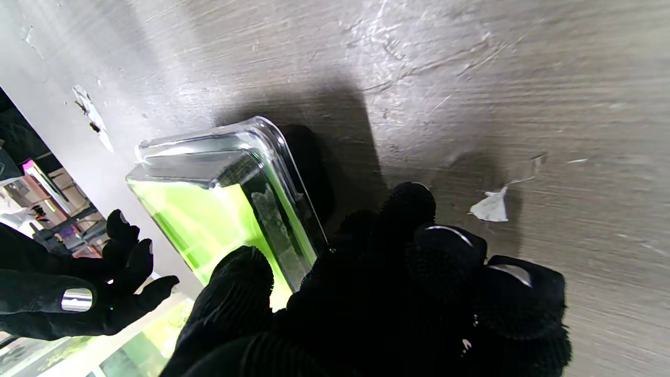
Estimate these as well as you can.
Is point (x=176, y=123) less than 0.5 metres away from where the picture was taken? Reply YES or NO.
YES
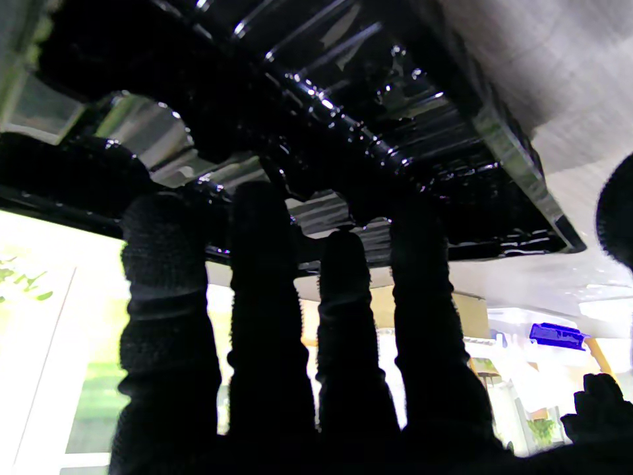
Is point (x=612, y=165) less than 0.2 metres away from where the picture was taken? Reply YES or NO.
YES
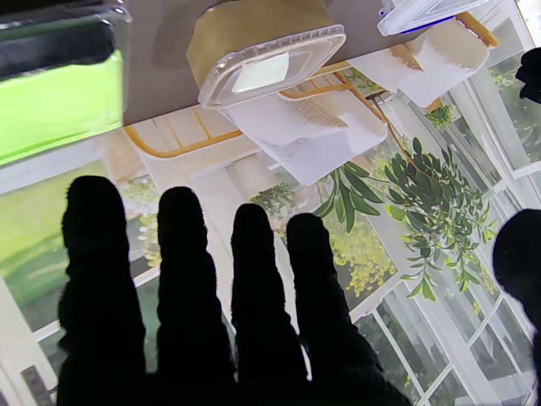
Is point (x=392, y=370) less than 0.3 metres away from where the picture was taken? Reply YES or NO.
NO
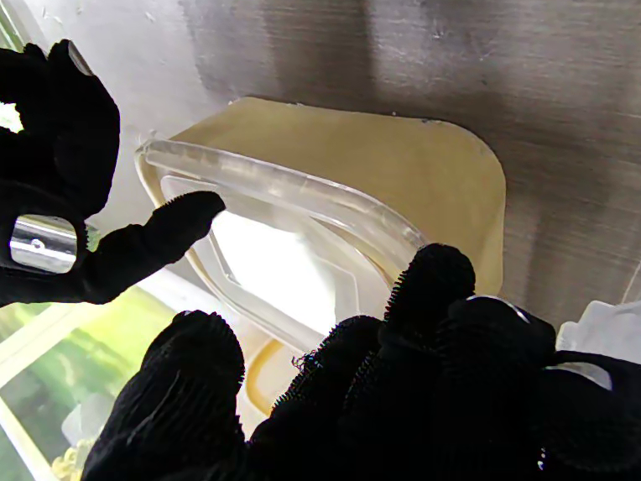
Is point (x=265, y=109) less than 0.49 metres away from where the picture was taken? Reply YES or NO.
YES
